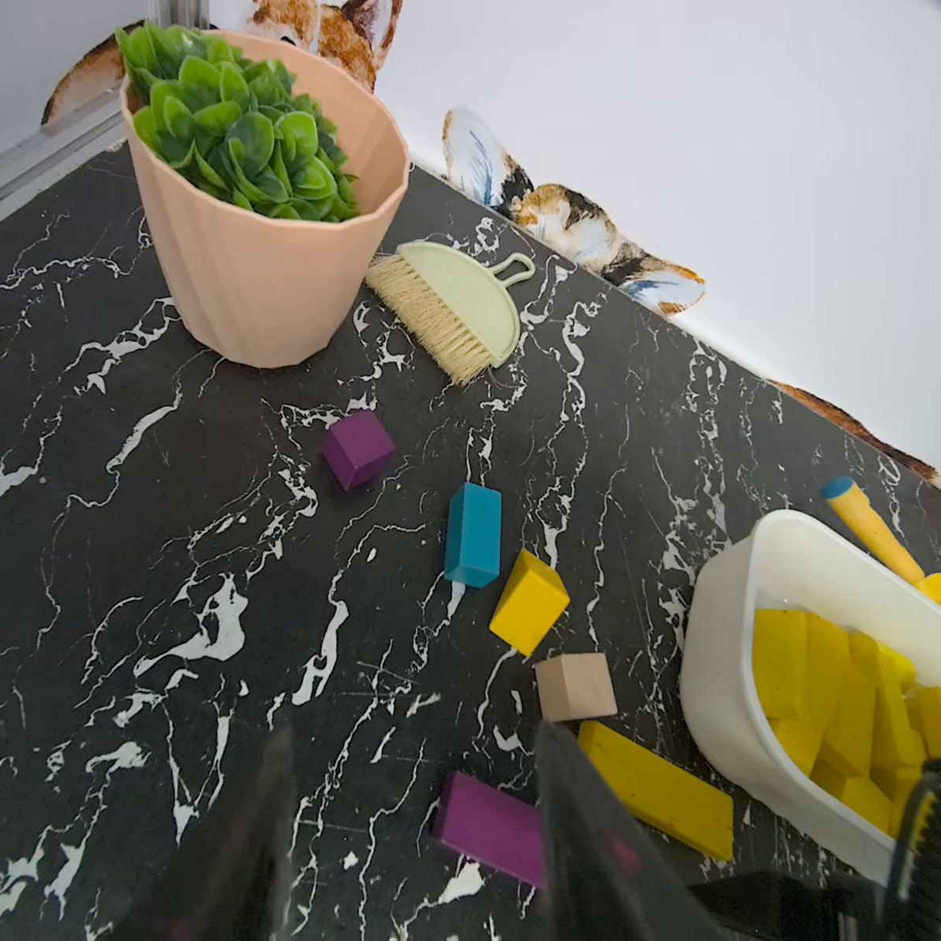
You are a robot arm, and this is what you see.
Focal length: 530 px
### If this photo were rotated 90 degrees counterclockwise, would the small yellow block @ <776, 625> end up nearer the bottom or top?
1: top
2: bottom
1: top

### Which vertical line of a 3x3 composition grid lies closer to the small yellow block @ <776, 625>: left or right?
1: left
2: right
2: right

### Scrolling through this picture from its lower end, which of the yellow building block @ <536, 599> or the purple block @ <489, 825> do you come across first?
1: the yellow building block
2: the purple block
2: the purple block

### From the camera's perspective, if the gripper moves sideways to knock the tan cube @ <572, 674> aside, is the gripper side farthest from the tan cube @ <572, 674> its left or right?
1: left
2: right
1: left

